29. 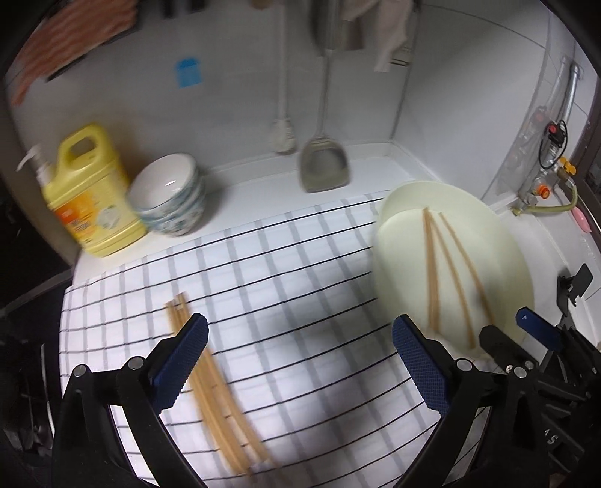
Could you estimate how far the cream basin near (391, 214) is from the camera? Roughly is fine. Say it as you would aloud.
thirty-four centimetres

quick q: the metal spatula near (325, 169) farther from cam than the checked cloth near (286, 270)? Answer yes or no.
yes

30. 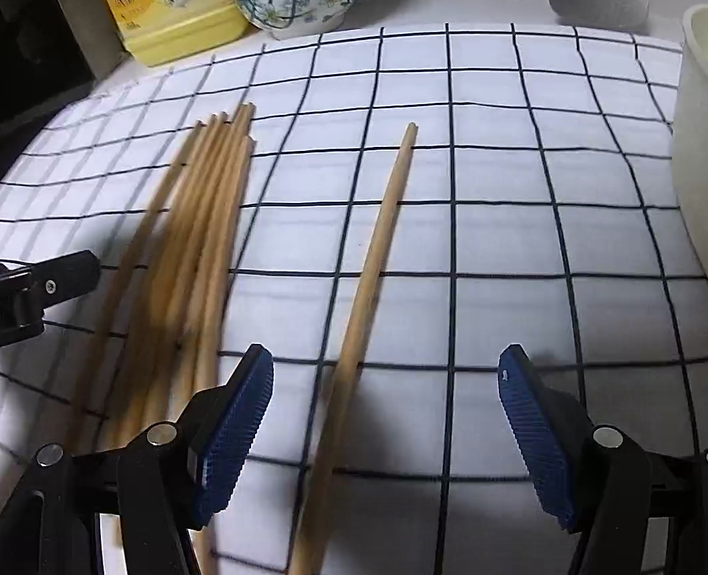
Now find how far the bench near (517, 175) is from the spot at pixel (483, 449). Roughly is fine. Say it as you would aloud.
thirteen centimetres

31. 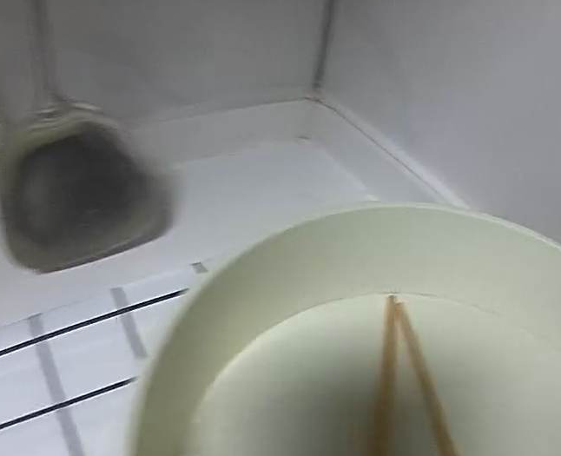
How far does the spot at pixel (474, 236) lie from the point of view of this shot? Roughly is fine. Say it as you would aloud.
twenty-eight centimetres

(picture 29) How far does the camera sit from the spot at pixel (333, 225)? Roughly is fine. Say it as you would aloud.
thirty-five centimetres

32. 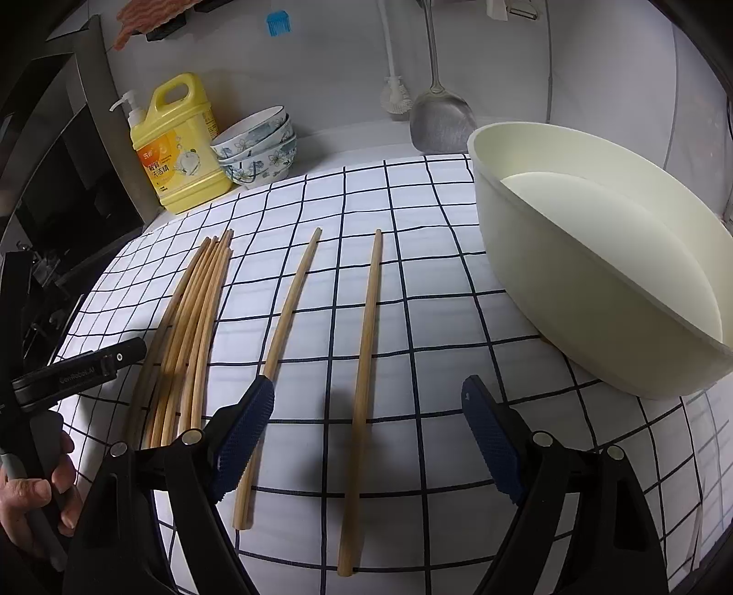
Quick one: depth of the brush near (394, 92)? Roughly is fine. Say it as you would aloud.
thirty-two centimetres

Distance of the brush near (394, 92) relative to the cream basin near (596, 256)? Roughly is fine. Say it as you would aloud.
thirty-nine centimetres

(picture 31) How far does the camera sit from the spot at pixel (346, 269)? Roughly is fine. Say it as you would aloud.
twenty-seven centimetres

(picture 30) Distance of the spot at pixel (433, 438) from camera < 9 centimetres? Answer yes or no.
no

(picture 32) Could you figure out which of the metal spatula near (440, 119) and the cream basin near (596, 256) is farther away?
the metal spatula

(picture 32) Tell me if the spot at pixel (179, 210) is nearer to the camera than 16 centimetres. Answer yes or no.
no

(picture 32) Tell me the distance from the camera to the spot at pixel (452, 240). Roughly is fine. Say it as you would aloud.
twenty-one centimetres

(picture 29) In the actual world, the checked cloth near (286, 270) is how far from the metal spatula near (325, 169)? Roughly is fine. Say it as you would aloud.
eighteen centimetres

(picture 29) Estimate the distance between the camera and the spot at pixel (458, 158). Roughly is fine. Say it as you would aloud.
thirty-three centimetres

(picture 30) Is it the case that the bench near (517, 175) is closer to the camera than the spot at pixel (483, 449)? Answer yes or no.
no

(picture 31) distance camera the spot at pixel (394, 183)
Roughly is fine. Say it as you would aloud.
thirty-nine centimetres

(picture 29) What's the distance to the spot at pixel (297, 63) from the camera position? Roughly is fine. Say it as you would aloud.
twenty-seven centimetres

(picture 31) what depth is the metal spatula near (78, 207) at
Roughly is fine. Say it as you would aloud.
twenty-nine centimetres

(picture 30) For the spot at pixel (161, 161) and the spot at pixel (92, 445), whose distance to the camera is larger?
the spot at pixel (161, 161)

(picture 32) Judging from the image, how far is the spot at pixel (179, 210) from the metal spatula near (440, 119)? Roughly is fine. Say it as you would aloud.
forty-two centimetres

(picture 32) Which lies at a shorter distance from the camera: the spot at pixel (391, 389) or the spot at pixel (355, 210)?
the spot at pixel (391, 389)

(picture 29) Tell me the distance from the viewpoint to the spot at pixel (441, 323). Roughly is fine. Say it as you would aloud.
twenty-five centimetres

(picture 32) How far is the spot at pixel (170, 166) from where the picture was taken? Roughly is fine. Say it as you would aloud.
thirty centimetres

